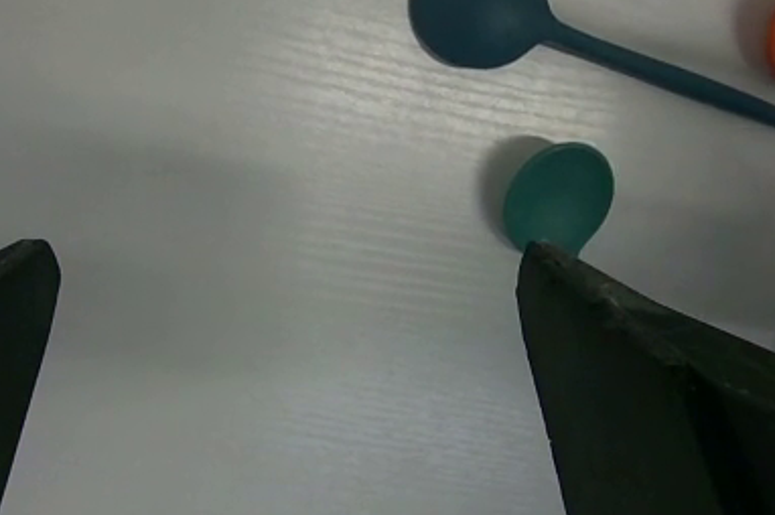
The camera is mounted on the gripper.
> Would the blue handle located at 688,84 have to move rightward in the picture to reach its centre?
no
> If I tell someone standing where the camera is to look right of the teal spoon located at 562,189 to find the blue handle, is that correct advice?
yes
